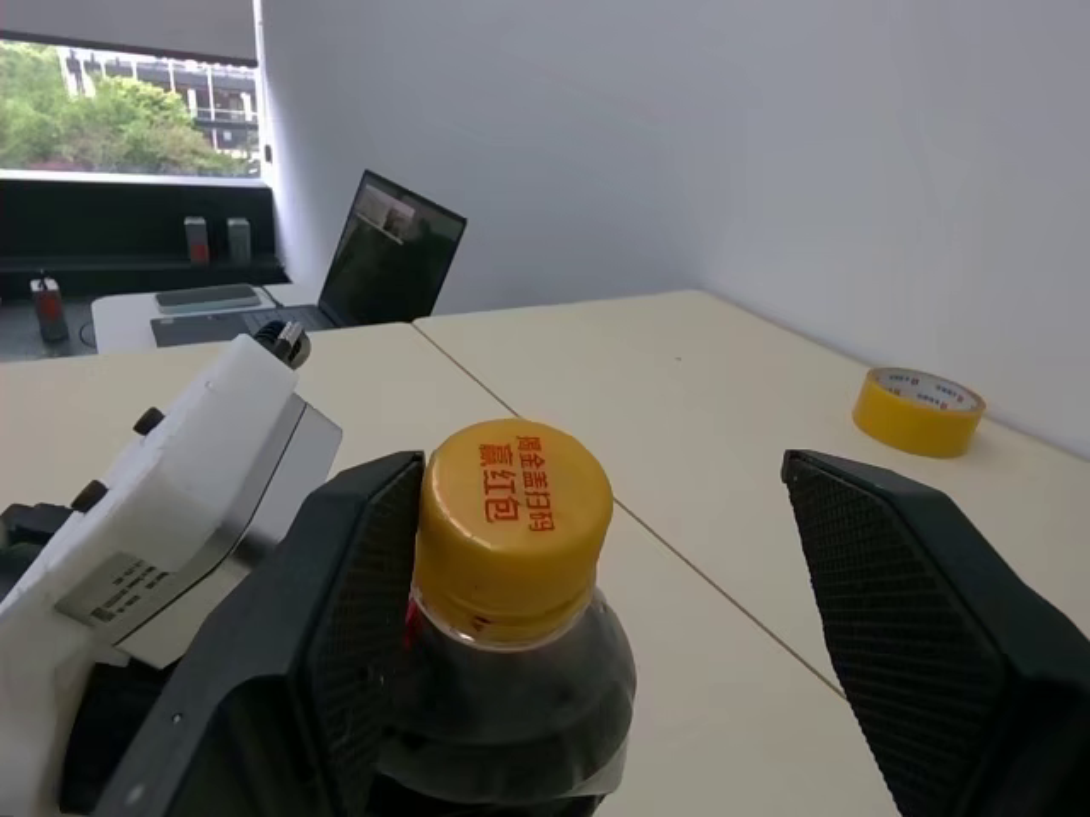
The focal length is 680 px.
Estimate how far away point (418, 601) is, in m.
0.096
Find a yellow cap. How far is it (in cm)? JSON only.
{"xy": [516, 506], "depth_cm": 8.8}
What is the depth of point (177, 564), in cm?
9.4
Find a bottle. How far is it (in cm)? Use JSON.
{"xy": [516, 679], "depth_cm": 9.4}
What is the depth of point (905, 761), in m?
0.072
